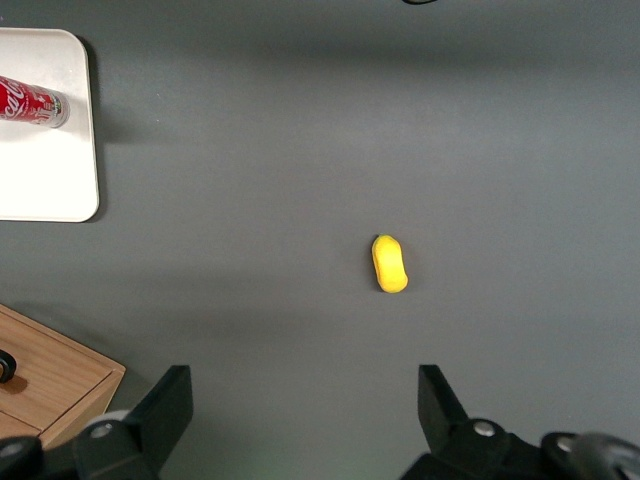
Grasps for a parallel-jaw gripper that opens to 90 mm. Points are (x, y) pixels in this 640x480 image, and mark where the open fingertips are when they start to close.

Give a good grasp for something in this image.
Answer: [[367, 267], [406, 258]]

